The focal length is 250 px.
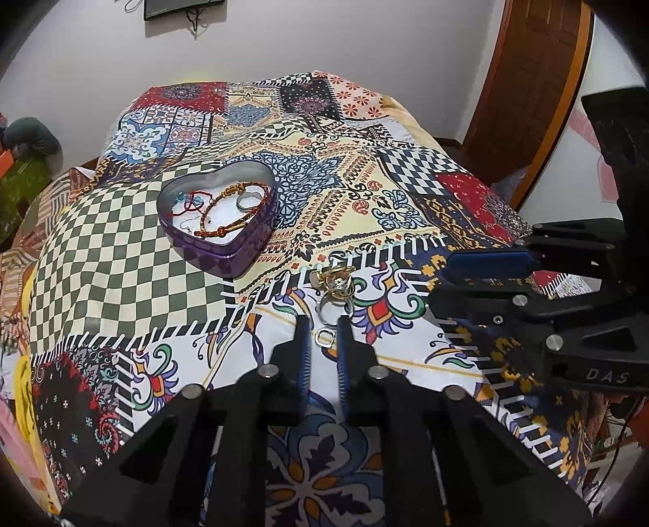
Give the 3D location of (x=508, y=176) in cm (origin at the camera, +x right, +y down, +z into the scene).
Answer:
(119.9, -55.8, 123.4)

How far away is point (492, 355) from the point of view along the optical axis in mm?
106

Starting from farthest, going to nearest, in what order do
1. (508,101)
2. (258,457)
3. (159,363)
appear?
(508,101) > (159,363) > (258,457)

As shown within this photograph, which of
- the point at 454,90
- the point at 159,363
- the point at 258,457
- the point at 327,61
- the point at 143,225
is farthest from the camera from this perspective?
the point at 454,90

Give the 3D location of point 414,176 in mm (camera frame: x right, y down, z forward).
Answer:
(105, -99, 268)

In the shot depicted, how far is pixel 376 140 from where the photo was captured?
0.37m

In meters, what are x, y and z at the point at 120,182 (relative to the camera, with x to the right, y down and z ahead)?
(-0.245, -0.095, 0.212)

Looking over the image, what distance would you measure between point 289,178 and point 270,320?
166 mm

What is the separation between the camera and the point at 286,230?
0.19 m

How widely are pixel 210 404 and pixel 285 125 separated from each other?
0.36 metres

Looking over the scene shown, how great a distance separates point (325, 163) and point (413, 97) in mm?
1726

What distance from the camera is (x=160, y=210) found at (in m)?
0.16

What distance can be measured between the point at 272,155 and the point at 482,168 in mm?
1960

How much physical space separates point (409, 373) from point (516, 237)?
0.25m

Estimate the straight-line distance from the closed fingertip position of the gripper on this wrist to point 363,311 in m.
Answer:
0.02

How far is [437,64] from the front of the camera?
121.6 centimetres

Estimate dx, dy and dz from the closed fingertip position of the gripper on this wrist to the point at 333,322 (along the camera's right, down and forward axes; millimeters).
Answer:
(5, -3, -6)

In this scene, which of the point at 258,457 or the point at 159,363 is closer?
the point at 258,457

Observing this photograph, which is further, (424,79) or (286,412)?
(424,79)

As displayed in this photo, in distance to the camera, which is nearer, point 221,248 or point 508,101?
point 221,248

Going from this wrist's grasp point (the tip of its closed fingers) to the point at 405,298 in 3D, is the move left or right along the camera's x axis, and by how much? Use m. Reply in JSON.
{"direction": "right", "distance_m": 0.047}

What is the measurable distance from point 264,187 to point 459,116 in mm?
2275

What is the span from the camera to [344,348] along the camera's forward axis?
9.6 cm

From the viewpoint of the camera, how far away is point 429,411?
0.06 meters

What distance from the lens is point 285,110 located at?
21.25 inches

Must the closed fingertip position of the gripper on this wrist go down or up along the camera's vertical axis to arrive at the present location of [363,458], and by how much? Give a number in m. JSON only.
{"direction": "down", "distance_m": 0.043}

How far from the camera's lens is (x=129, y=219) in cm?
18.0
